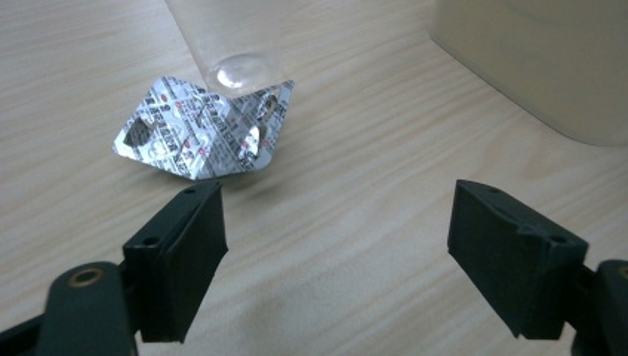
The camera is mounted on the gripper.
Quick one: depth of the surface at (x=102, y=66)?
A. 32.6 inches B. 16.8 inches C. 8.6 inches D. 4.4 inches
C. 8.6 inches
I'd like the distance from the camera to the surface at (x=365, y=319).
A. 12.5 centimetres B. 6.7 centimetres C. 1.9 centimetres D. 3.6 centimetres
A. 12.5 centimetres
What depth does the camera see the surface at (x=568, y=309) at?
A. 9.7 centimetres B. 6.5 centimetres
B. 6.5 centimetres
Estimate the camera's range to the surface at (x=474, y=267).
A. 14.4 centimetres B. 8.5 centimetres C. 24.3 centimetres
B. 8.5 centimetres
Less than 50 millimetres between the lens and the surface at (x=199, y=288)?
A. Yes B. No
B. No
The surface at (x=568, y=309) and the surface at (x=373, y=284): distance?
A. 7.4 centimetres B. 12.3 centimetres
A. 7.4 centimetres
